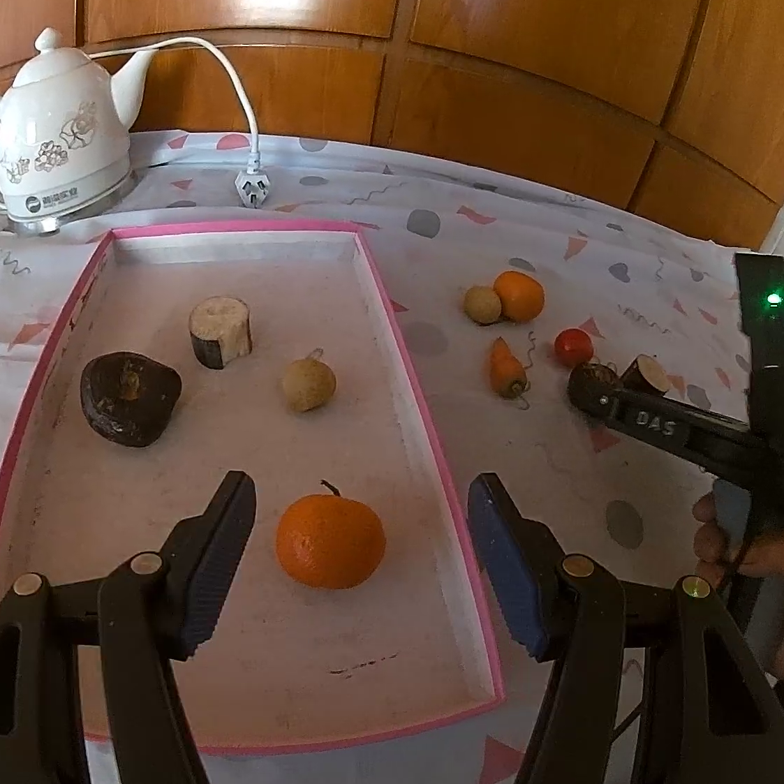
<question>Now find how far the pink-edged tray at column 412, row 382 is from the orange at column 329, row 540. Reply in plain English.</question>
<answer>Around 8.9 cm, point to point.</answer>
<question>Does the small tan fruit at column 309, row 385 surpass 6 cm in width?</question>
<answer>no</answer>
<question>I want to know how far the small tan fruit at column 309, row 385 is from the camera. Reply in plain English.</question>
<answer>That's 20.0 cm.</answer>
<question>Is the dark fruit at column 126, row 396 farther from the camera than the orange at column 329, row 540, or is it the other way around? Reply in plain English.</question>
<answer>The dark fruit is further away.</answer>
